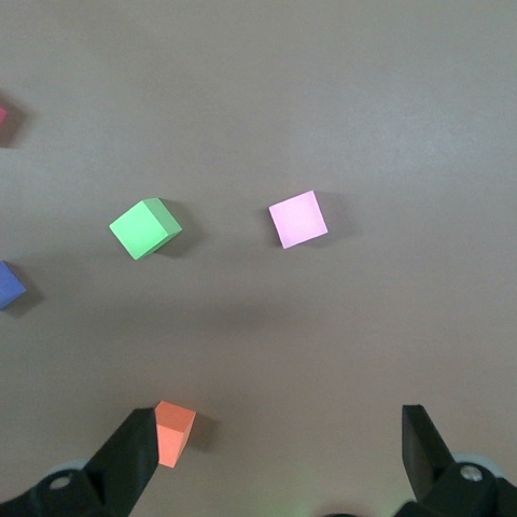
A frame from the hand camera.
1. In this frame rotated by 180 degrees, is the pink foam cube at column 297, row 215 to the left or right of the green block at column 147, row 226?
left
2. Suppose the pink foam cube at column 297, row 215 is dragged straight away from the orange-red block at column 172, row 419. Which way does it move in the camera's view, left or right?
right
3. To crop the green block at column 147, row 226 out of the photo while keeping the orange-red block at column 172, row 419, which edge should you trim from: top or bottom?
top
